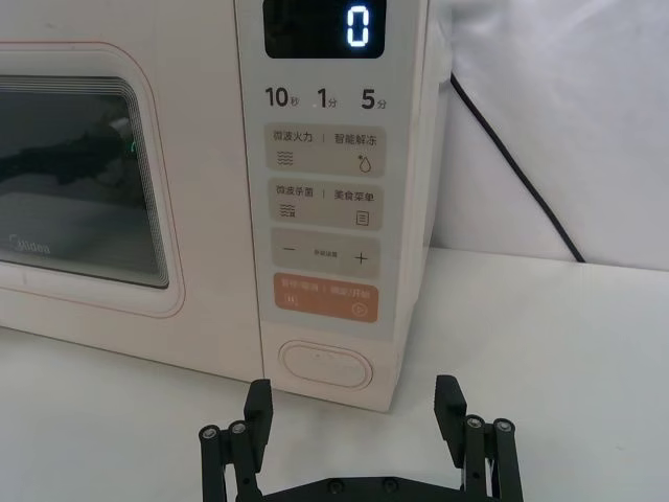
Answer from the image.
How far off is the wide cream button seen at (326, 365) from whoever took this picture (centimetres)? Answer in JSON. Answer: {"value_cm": 24.7}
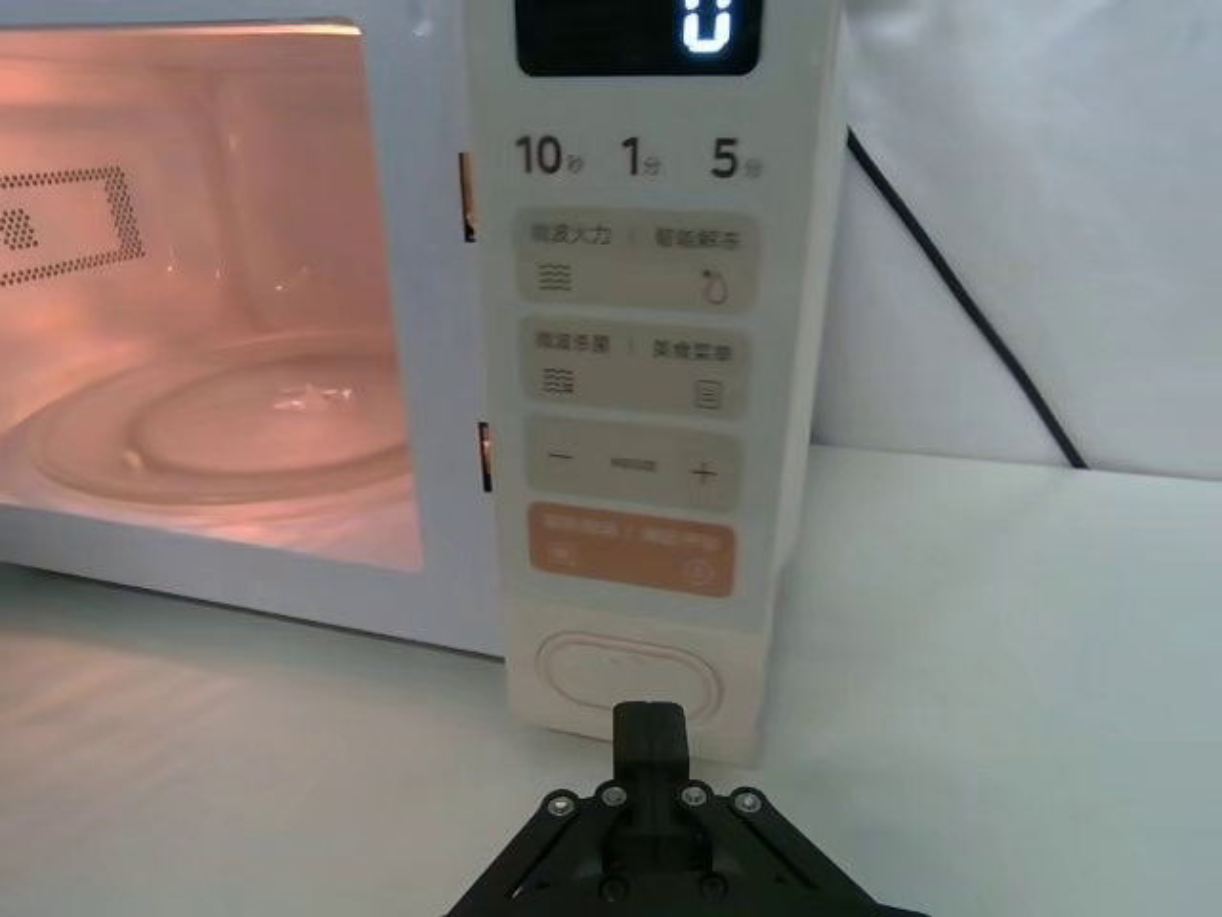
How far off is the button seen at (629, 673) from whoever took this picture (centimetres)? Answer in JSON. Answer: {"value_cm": 23.2}
